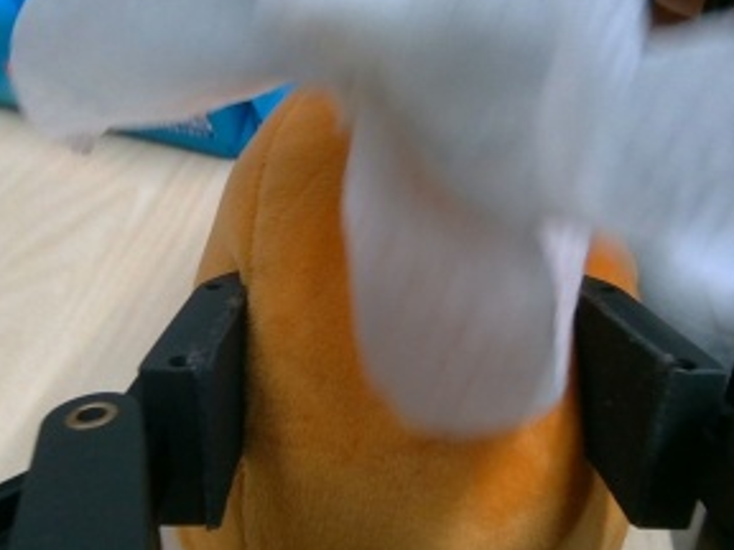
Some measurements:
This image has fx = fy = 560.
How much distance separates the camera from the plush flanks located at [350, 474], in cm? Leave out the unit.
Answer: 8.2
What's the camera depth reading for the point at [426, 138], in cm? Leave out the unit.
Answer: 6.9
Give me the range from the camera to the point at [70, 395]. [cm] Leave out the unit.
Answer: 18.4
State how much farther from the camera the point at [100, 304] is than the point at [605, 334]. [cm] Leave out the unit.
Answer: 12.8
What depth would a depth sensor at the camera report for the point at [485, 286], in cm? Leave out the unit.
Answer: 7.7
